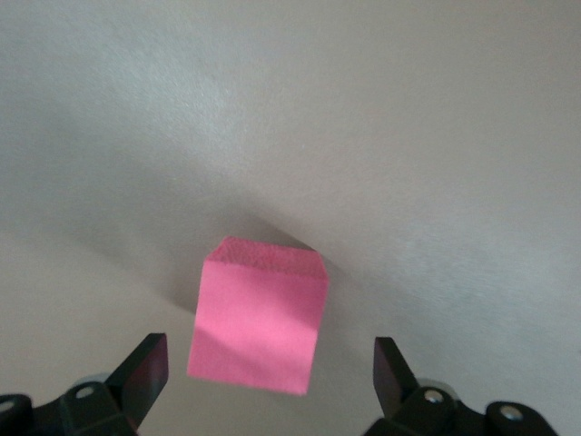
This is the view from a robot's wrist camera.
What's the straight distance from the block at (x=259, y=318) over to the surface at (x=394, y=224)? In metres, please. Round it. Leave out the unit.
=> 0.11
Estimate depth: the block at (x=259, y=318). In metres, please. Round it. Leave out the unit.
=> 0.17
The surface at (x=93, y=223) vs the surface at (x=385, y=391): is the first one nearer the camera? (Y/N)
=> N.
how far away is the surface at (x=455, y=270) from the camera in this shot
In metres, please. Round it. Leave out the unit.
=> 0.23
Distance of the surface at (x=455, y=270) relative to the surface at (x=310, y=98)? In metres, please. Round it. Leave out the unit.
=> 0.14
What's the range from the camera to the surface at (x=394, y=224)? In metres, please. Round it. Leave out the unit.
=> 0.22
